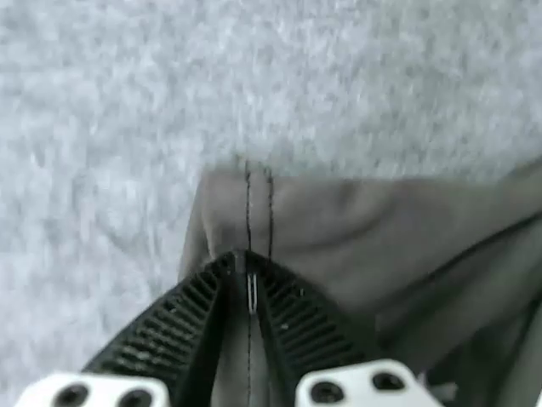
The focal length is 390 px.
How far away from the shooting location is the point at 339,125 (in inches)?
4.99

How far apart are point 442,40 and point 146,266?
121mm

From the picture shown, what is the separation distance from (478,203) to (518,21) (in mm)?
61

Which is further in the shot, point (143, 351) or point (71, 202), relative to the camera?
point (71, 202)

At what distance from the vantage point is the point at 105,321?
0.419 ft

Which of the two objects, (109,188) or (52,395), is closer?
(52,395)

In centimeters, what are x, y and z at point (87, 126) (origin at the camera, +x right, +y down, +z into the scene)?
(-5.8, -2.4, 12.1)

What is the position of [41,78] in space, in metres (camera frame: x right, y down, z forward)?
(-0.072, -0.039, 0.119)

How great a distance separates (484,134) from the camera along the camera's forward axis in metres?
0.129

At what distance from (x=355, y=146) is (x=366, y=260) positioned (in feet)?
0.123

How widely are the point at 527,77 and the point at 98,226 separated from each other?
148 mm

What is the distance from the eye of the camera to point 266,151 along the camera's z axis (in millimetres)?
126

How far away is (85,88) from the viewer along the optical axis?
0.394ft

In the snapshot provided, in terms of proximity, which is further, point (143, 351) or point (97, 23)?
point (97, 23)

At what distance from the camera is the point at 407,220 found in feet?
0.392

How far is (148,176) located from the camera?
12.4 centimetres

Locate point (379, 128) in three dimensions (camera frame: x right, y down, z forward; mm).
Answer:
(35, -25, 128)

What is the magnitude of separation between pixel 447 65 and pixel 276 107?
5.7cm

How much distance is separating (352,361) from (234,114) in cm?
8.0

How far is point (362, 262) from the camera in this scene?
0.120 meters

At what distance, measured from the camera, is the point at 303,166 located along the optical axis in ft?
0.418
